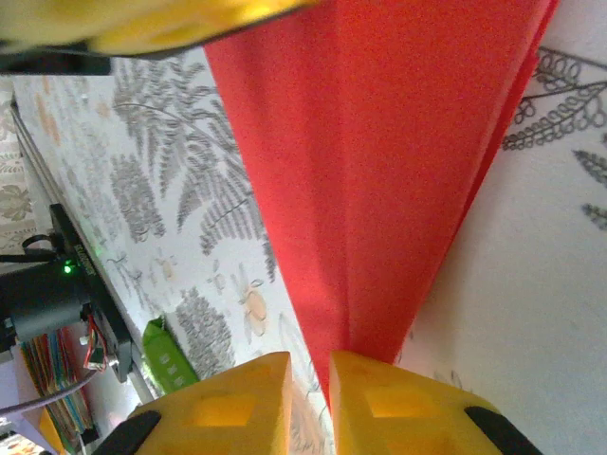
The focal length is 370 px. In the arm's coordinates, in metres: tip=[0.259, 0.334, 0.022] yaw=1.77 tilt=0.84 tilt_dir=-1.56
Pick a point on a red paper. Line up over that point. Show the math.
Red paper: pixel (370, 109)
Going straight down, the gripper lands at: (326, 358)
Offset right in the picture ≈ 0.011 m
Offset up in the picture ≈ 0.062 m
Picture right, in the arm's axes = (cos(yaw), sin(yaw)) = (cos(1.77), sin(1.77)) = (-0.198, 0.980)
Picture up, in the arm's axes = (-sin(yaw), cos(yaw)) = (-0.980, -0.198)
Move = offset right · picture right + offset up · picture up = 0.011 · (-0.198, 0.980) + 0.062 · (-0.980, -0.198) = (-0.063, -0.001) m
Goal = tip + move = (0.259, 0.334) + (-0.063, -0.001) = (0.196, 0.333) m
Length of the move = √((-0.063)² + (-0.001)²) = 0.063 m
Lined up before the move (within 0.02 m)? 0.063 ≥ 0.02, so no
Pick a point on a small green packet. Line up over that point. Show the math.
Small green packet: pixel (172, 370)
Going straight down, the gripper lands at: (326, 358)
Offset right in the picture ≈ -0.116 m
Offset up in the picture ≈ -0.069 m
Picture right, in the arm's axes = (cos(yaw), sin(yaw)) = (cos(1.77), sin(1.77)) = (-0.198, 0.980)
Picture up, in the arm's axes = (-sin(yaw), cos(yaw)) = (-0.980, -0.198)
Move = offset right · picture right + offset up · picture up = -0.116 · (-0.198, 0.980) + (-0.069) · (-0.980, -0.198) = (0.091, -0.100) m
Goal = tip + move = (0.259, 0.334) + (0.091, -0.100) = (0.350, 0.234) m
Length of the move = √(0.091² + (-0.100)²) = 0.135 m
Lined up before the move (within 0.02 m)? 0.135 ≥ 0.02, so no
